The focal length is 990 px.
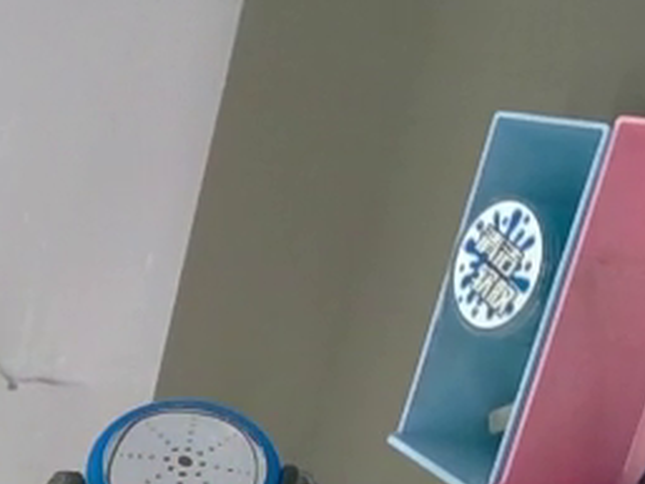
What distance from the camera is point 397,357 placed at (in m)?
0.617

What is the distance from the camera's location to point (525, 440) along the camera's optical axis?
1.393 ft

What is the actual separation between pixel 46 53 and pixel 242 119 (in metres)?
0.186

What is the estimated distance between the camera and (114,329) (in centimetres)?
94.1

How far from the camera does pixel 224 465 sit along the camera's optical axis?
134mm

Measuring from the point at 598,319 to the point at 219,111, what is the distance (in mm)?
531

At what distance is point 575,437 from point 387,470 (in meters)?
0.186

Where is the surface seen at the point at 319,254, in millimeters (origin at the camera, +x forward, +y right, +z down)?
(711, -3, 10)

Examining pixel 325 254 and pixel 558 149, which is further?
pixel 325 254

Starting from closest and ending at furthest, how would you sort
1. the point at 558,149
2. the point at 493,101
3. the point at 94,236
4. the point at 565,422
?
the point at 565,422
the point at 558,149
the point at 493,101
the point at 94,236

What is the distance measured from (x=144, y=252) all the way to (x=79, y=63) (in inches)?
7.28

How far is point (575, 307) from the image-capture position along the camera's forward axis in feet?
1.387

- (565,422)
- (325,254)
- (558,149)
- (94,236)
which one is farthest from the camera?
(94,236)

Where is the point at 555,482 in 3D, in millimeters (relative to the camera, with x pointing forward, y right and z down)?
(438, 103, 107)

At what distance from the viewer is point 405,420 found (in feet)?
1.594

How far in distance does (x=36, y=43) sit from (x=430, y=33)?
38.3 cm

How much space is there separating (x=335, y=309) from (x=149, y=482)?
0.555m

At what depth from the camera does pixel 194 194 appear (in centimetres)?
96.6

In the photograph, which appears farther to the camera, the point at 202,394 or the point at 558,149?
the point at 202,394

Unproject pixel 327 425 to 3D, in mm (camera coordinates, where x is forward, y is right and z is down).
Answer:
(664, 3, 125)

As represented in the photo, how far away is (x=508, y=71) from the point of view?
58.7cm

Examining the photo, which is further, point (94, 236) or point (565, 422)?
point (94, 236)

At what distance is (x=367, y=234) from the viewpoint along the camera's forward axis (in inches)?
26.35
